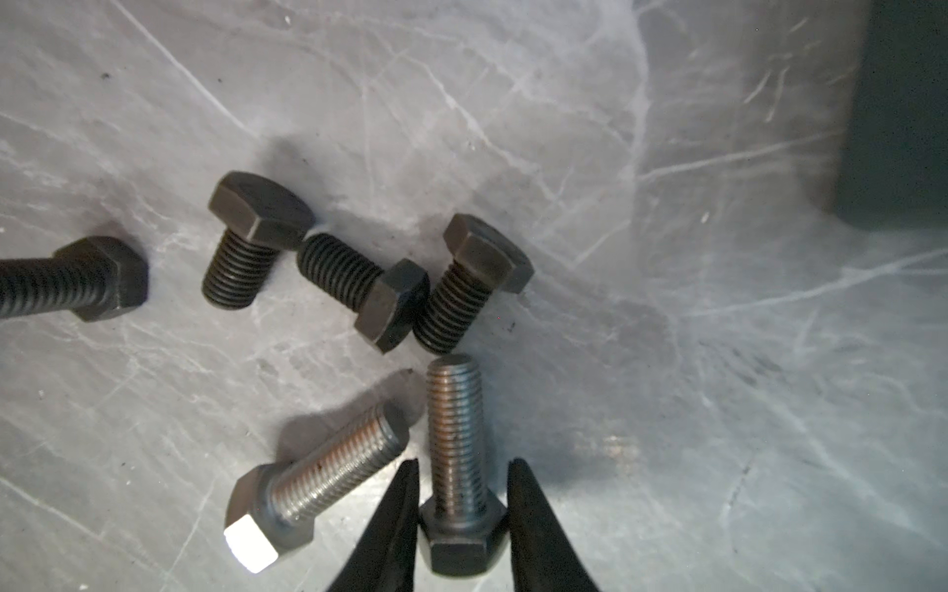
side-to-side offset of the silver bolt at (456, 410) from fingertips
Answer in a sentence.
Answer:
To be in line with the silver bolt at (456, 410), the fingertips should slide 1 millimeter left.
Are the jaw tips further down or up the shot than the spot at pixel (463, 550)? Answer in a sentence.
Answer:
The jaw tips are further up in the shot.
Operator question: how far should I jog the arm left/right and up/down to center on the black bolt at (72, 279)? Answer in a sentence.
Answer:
Lining up the fingers on the black bolt at (72, 279) means moving them 105 millimeters left and 49 millimeters up.
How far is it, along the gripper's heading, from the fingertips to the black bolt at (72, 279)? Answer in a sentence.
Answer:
Looking down the gripper's axis, the fingertips are behind the black bolt at (72, 279) by 21 millimeters.
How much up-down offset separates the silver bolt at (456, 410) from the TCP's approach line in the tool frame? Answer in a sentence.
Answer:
The vertical component of the silver bolt at (456, 410)'s offset from the gripper axis, in the wrist image, is 21 millimeters up.
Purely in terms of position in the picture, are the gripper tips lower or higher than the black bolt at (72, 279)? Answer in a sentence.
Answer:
The gripper tips are lower in the picture.
